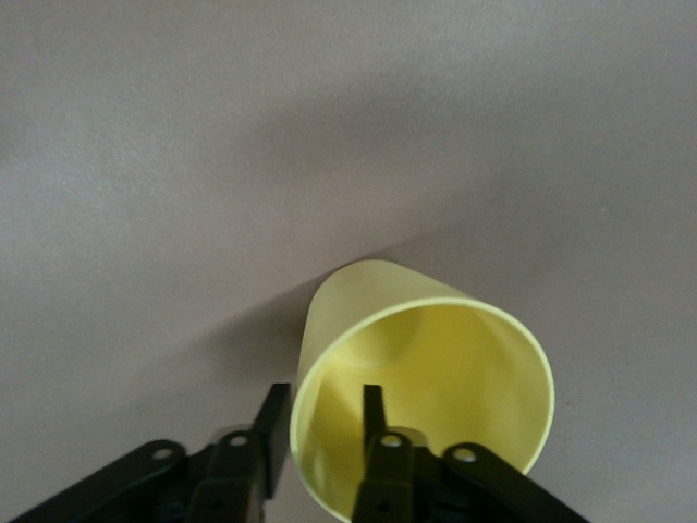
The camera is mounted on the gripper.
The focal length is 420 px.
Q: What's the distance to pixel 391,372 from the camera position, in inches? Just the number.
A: 7.8
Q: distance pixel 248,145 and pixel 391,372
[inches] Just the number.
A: 4.7
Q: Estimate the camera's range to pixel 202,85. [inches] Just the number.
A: 6.3
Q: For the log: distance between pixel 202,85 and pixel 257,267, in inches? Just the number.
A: 2.9
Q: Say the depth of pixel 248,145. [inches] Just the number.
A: 6.6
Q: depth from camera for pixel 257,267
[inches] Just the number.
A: 7.2
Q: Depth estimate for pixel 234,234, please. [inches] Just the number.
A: 7.0
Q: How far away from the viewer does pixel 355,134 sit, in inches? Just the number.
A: 6.9
